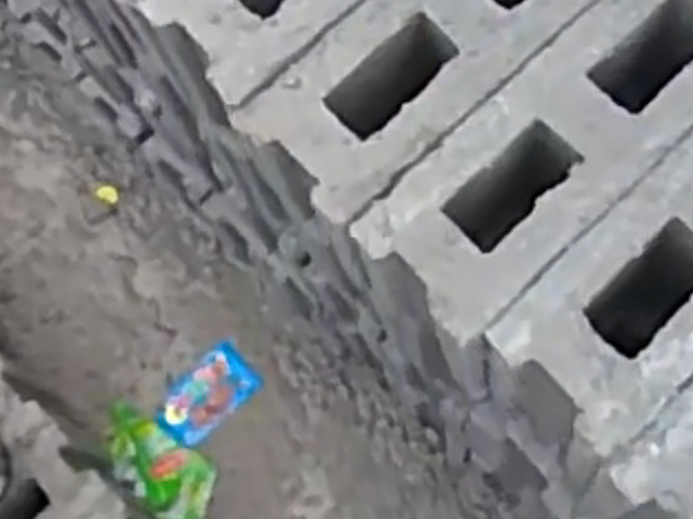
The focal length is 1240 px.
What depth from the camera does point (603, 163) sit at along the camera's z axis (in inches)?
27.66

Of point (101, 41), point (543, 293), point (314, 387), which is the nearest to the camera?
point (543, 293)

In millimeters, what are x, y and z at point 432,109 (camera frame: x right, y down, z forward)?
(50, -88, 725)

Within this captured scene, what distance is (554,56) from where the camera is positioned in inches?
28.46

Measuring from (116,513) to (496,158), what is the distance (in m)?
0.675

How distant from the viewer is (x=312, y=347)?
1523mm

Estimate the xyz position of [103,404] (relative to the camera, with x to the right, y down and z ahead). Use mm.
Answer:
(-292, 174, 1518)

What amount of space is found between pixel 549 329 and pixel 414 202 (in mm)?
105

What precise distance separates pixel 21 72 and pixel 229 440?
0.578 meters

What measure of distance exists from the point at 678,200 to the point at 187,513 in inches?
36.52

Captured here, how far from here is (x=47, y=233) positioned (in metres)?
1.589

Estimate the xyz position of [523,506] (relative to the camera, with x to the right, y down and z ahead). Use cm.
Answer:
(21.1, 29.5, 148.8)

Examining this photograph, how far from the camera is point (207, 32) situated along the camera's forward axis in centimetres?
74.4

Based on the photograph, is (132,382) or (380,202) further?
(132,382)

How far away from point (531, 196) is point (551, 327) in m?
0.077

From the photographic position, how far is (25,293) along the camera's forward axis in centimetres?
156.5

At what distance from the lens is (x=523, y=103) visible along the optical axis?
0.718 m

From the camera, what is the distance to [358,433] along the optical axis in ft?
4.918

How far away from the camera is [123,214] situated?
1595 millimetres

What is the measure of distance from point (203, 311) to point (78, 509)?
37.8 centimetres

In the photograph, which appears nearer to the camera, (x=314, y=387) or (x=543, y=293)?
(x=543, y=293)

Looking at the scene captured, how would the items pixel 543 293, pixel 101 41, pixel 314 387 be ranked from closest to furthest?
pixel 543 293 → pixel 101 41 → pixel 314 387
